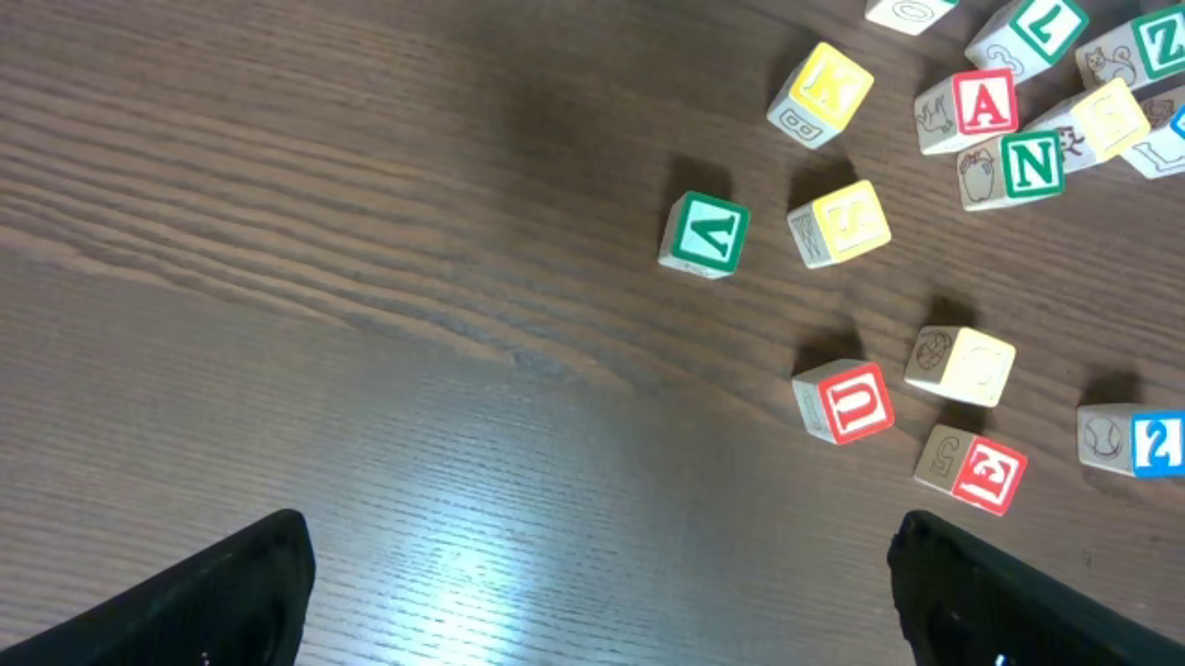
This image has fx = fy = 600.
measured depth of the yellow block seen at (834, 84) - 26.6 cm
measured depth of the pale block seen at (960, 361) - 27.3 cm
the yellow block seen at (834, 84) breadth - 3.1 cm
